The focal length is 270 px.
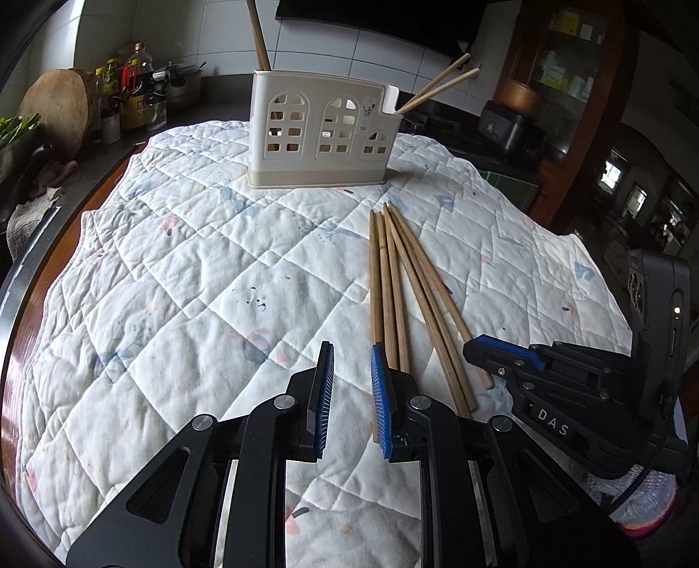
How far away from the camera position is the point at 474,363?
175 mm

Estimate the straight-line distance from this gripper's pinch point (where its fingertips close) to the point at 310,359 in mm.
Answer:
45

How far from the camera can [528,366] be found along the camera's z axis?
135 mm

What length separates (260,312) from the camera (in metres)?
0.18

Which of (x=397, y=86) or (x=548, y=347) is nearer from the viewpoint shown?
(x=548, y=347)

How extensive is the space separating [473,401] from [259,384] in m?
0.14

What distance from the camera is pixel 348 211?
296 millimetres

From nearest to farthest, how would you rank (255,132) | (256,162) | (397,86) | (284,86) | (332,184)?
(284,86) < (255,132) < (256,162) < (332,184) < (397,86)

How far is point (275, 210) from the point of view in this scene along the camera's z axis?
270 millimetres

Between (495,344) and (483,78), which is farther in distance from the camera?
(483,78)

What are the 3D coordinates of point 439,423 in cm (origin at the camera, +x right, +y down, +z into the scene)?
(2.4, 3.9, 6.5)

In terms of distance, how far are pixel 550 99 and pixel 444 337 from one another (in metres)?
1.51

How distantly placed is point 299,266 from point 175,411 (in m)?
0.15

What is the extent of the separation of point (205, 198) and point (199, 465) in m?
0.29

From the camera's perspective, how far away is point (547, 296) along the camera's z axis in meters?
0.27

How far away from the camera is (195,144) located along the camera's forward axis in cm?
38.3

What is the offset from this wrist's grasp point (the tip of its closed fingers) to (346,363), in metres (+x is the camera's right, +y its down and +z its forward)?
(-0.004, 0.017, 0.037)

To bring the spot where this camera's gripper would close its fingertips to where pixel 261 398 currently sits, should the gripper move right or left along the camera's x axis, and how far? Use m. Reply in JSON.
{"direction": "left", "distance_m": 0.052}

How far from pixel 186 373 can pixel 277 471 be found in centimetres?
12.2

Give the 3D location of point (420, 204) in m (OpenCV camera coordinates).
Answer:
(0.092, -0.107, 0.349)

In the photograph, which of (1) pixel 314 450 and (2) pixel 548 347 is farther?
(2) pixel 548 347

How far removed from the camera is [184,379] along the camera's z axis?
13.3cm

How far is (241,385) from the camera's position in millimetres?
142

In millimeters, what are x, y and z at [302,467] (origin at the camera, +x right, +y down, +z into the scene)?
(-26, 98, 116)

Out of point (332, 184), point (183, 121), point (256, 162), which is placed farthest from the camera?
point (183, 121)

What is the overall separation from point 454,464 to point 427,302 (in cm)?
17.1

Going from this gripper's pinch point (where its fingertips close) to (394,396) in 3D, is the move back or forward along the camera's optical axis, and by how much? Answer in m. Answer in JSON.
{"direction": "back", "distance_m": 0.049}
